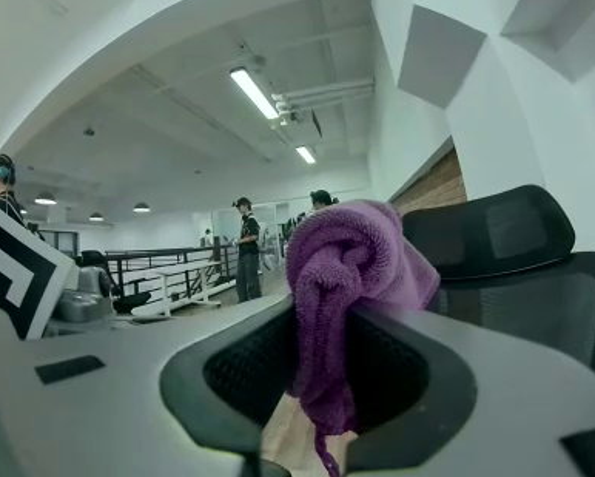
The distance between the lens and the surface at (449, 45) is 0.41 m.
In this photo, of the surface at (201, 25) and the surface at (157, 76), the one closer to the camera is the surface at (201, 25).
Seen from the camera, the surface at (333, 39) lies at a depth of 1.90 m.
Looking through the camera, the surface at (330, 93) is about 2.54 m away.
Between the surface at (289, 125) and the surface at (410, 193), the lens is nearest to the surface at (410, 193).
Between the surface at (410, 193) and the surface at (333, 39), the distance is 1.93 m.
